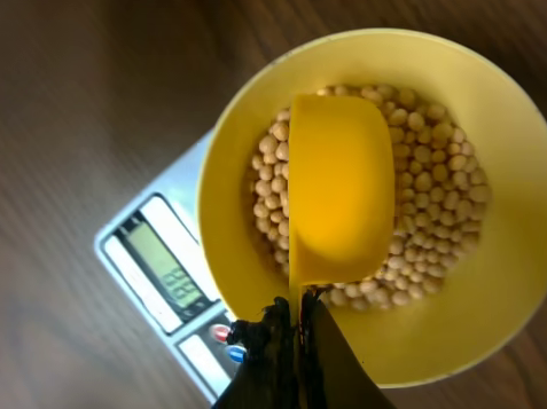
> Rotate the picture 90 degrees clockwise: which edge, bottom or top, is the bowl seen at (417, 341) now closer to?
bottom
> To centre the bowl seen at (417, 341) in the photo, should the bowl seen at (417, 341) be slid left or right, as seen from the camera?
left
